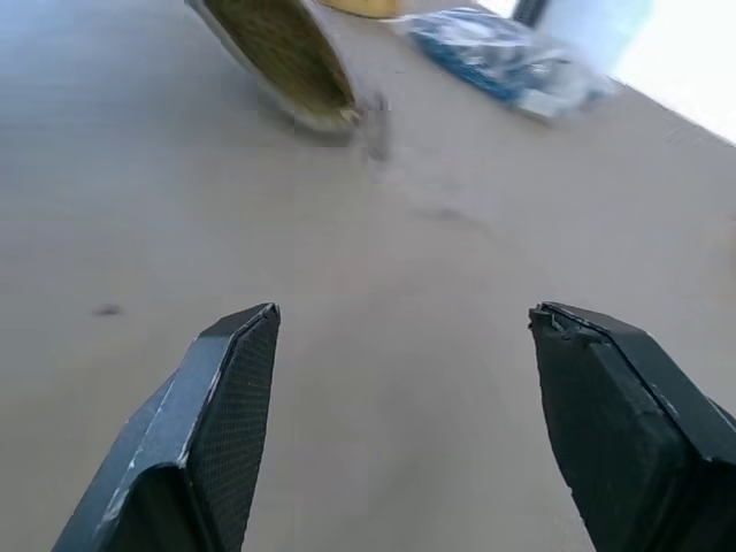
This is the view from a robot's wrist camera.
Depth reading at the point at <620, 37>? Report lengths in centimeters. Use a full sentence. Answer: Seen from the camera, the point at <620, 37> lies at a depth of 87 centimetres.
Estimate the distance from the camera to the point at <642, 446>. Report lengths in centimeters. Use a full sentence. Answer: Looking through the camera, the point at <642, 446> is about 6 centimetres away.
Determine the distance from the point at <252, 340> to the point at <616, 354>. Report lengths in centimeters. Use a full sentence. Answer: The point at <616, 354> lies at a distance from the point at <252, 340> of about 6 centimetres.
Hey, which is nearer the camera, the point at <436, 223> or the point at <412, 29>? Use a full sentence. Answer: In the depth comparison of the point at <436, 223> and the point at <412, 29>, the closer one is the point at <436, 223>.
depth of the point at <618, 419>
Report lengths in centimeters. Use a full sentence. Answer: The photo places the point at <618, 419> at a depth of 7 centimetres.
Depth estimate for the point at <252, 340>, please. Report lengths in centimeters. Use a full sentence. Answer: The distance between the lens and the point at <252, 340> is 8 centimetres.
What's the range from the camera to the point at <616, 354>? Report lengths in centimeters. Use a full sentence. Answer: From where the picture was taken, the point at <616, 354> is about 7 centimetres away.
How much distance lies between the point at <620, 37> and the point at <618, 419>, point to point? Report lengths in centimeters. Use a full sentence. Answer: distance from the point at <620, 37> to the point at <618, 419> is roughly 104 centimetres
